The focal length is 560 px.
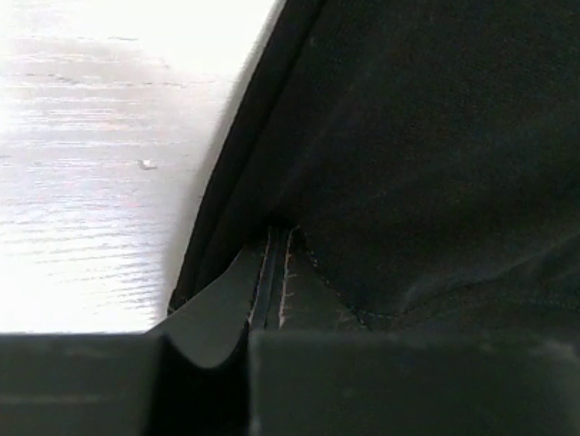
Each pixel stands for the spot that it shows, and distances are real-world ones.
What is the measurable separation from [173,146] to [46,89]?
2.8 cm

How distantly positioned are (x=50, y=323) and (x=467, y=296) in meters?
0.128

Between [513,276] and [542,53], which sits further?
[513,276]

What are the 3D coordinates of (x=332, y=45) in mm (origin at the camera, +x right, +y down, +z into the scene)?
(8, -33, 105)

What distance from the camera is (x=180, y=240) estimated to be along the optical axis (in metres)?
0.142

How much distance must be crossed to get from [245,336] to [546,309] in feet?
0.545

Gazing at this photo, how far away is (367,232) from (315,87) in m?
0.047

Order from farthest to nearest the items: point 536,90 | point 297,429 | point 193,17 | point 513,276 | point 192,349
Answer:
point 513,276 > point 536,90 > point 193,17 > point 192,349 > point 297,429

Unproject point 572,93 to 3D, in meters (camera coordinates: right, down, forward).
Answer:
(0.066, -0.029, 0.127)

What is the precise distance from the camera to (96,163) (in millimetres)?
117

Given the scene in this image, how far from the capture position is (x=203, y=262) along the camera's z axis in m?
0.144

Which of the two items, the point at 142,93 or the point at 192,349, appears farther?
the point at 142,93

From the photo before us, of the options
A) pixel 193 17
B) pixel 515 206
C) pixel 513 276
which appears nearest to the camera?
pixel 193 17

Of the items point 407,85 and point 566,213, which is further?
point 566,213

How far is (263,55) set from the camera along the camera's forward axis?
0.354ft

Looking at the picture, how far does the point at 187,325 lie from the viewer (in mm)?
85

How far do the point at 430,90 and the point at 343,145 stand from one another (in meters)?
0.022

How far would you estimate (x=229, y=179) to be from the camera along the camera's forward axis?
0.125m

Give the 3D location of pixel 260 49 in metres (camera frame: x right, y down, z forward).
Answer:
(-0.006, -0.033, 0.108)

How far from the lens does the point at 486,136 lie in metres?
0.130

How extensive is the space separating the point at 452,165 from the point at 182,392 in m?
0.104

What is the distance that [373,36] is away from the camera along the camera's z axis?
4.13 inches

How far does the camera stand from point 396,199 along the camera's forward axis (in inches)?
5.43
